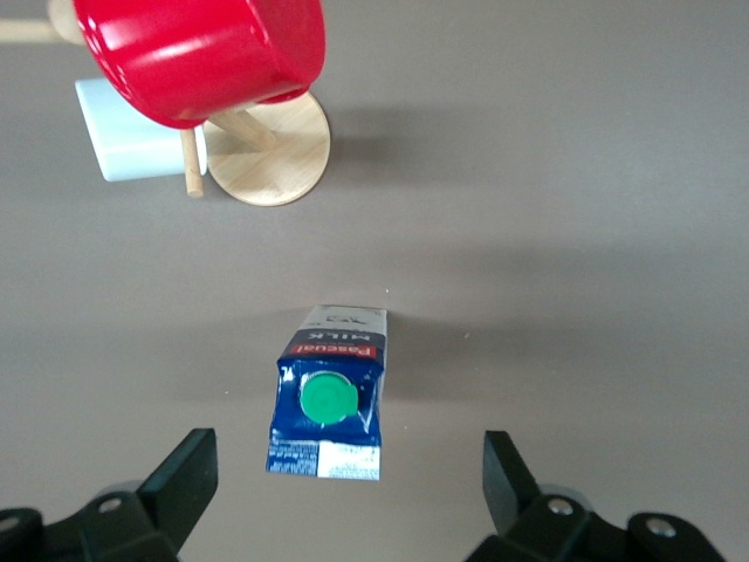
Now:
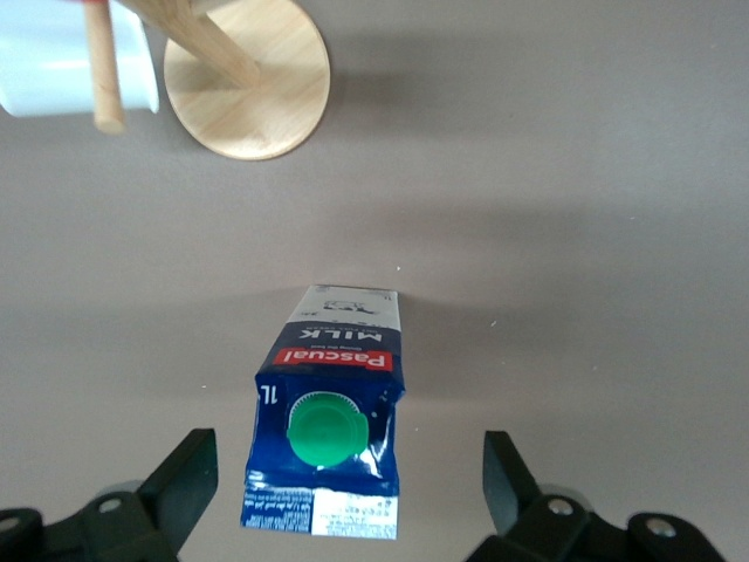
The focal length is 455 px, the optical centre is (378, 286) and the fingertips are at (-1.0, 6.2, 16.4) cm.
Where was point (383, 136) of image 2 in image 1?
[372, 185]
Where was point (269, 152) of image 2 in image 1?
[283, 200]
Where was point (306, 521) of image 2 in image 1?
[313, 467]
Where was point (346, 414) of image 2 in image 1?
[342, 387]
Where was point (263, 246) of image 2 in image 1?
[277, 274]
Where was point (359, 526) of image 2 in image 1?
[352, 470]
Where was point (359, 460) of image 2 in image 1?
[352, 420]
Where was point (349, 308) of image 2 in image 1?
[346, 320]
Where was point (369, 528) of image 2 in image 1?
[359, 472]
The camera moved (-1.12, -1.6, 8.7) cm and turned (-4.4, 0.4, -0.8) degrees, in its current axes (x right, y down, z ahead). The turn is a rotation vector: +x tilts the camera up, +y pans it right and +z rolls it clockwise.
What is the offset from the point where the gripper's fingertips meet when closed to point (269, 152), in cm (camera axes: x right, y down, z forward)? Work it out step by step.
Match in image 1: (283, 200)
Lens distortion: small
Corrected for the turn = (283, 200) rotated by (4.4, -0.4, 0.8) degrees = (279, 162)
Parallax in x = 279 - 269 = 10 px
Pixels from centre = 279 - 378 = -99 px
Depth = (focal length × move right - pixels from centre × move ahead) / parallax = (455 × (-1.12) - (-99) × 8.7) / 10 = (-509.6 - (-861.3)) / 10 = 351.7 / 10 = 35.2 cm
Right of the camera = (x - centre x) × depth / focal length = (269 - 378) × 35.2 / 455 = -8.4 cm
Down from the camera = (y - centre y) × depth / focal length = (152 - 286) × 35.2 / 455 = -10.4 cm
Offset = (right, down, depth) - fingertips = (-8.4, -10.4, 35.2) - (-1.0, 6.2, 16.4) = (-7.4, -16.6, 18.8) cm
Is that point where the fingertips would close? no
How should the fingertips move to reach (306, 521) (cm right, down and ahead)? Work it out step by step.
Match in image 1: (313, 467)
Lens distortion: small
Corrected for the turn = (313, 467) rotated by (4.4, -0.4, 0.8) degrees = (309, 427)
Parallax in y = 427 - 521 = -94 px
Pixels from centre = 427 - 286 = 141 px
Depth = (focal length × move down - pixels from centre × move ahead) / parallax = (455 × (-1.6) - 141 × 8.7) / (-94) = (-728 - 1226.7) / (-94) = -1954.7 / (-94) = 20.8 cm
Right of the camera = (x - centre x) × depth / focal length = (306 - 378) × 20.8 / 455 = -3.3 cm
Down from the camera = (y - centre y) × depth / focal length = (521 - 286) × 20.8 / 455 = 10.7 cm
Offset = (right, down, depth) - fingertips = (-3.3, 10.7, 20.8) - (-1.0, 6.2, 16.4) = (-2.3, 4.5, 4.4) cm
Is that point where the fingertips would close? no
